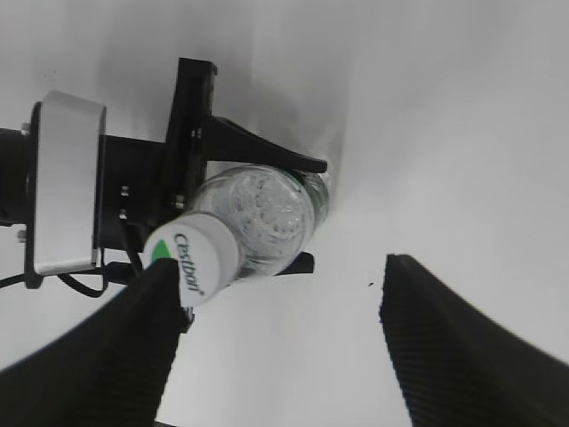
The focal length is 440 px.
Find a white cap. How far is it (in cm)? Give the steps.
Pixel: (196, 239)
Opposite edges: (164, 224), (225, 287)
Size in pixels = √((225 - 164)² + (287 - 224)²) = 88 px
True size ≈ 3.2 cm
Distance = focal length × true size / size in pixels = 440 × 3.2 / 88 = 16.0 cm
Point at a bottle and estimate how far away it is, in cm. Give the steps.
Pixel: (253, 215)
Opposite edges: (202, 186), (283, 269)
Size in pixels = √((283 - 202)² + (269 - 186)²) = 116 px
True size ≈ 5.9 cm
Distance = focal length × true size / size in pixels = 440 × 5.9 / 116 = 22.4 cm
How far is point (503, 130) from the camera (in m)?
0.27
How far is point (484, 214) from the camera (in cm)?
28.4
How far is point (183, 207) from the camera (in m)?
0.23
